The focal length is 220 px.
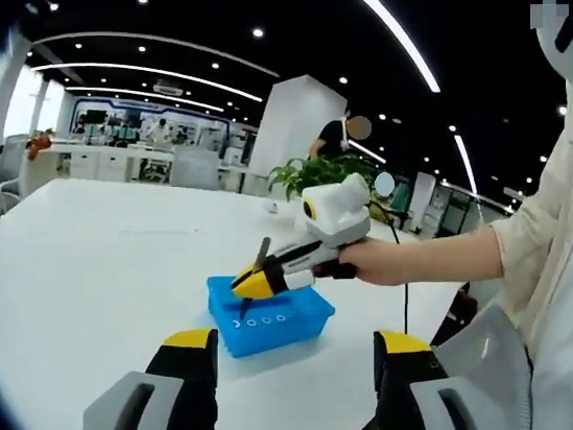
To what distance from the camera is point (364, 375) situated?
23.9 cm

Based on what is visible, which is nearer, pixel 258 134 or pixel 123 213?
pixel 123 213

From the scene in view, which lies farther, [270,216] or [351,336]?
[270,216]

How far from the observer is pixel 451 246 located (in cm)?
21.5

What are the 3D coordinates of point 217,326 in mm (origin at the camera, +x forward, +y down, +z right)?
(273, 156, -100)

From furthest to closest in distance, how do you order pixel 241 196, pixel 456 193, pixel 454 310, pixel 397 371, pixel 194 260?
pixel 456 193 → pixel 241 196 → pixel 454 310 → pixel 194 260 → pixel 397 371

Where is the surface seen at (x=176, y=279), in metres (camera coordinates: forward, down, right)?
(0.352, 0.113, -0.200)

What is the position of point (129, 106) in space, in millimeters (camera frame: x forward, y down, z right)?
(3667, -2513, -3621)

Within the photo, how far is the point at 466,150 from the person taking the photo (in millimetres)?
3077

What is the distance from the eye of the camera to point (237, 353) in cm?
23.0

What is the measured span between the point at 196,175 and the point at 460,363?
1840 mm

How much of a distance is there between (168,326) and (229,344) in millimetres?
93

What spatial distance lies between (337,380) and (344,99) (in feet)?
12.532

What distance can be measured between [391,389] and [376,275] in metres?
0.213

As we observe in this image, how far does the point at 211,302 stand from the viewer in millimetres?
286

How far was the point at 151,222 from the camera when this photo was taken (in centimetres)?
53.8

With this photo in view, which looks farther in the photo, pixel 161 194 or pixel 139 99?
pixel 139 99

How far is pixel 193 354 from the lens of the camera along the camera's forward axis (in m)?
0.075

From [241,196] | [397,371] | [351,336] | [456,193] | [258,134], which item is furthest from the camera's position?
[456,193]

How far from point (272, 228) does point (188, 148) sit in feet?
4.020

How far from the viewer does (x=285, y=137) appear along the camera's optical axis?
3.036 meters

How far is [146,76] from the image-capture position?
356.8 cm

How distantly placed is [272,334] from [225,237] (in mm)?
396
